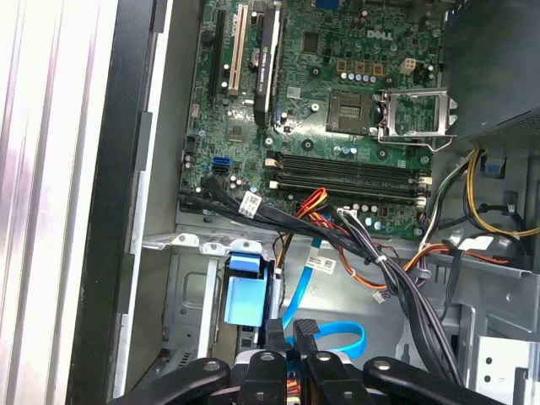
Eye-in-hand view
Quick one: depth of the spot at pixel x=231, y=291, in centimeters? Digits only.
18.8
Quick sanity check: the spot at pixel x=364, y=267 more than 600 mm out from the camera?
No
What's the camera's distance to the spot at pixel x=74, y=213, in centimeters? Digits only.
34.6
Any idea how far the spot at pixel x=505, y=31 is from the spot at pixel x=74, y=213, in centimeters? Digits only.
42.1
